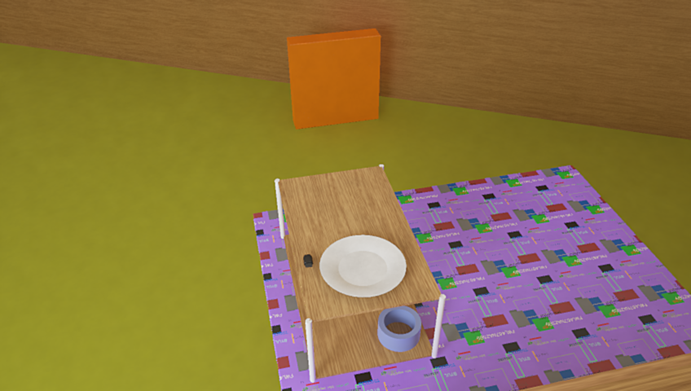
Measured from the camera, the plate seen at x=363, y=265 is 1.33 meters away.
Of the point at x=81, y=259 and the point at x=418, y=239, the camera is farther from the point at x=81, y=259.
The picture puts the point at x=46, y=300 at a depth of 2.51 meters.
